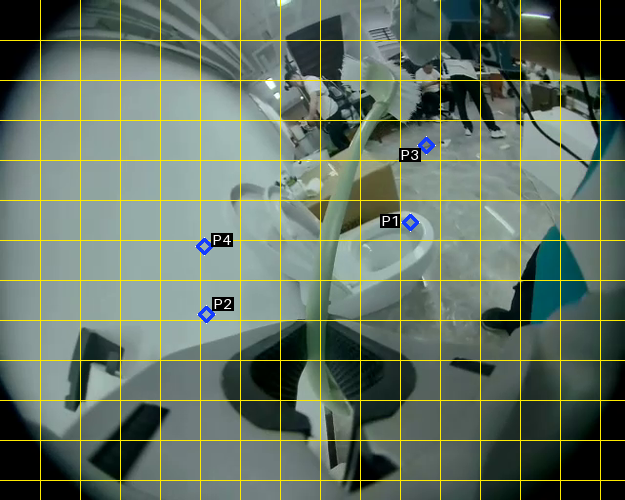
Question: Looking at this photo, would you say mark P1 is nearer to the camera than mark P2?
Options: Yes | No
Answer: No

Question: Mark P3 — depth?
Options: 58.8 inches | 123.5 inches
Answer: 58.8 inches

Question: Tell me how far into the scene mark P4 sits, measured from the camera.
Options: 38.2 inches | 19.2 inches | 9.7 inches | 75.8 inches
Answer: 19.2 inches

